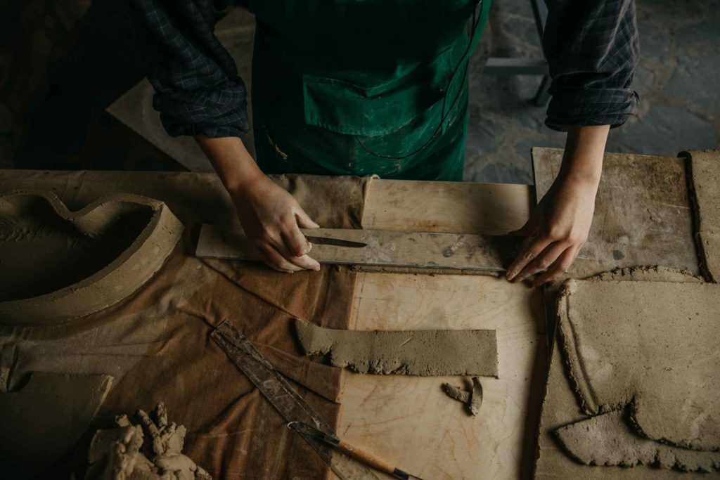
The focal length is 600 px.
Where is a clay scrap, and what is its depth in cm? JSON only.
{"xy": [405, 350], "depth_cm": 75.6}
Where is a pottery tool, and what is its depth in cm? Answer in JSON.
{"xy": [377, 248], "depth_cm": 81.7}
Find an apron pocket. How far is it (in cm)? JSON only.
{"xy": [374, 99], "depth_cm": 81.7}
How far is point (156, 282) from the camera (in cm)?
82.7
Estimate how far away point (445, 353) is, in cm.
75.1
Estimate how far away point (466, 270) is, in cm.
80.0
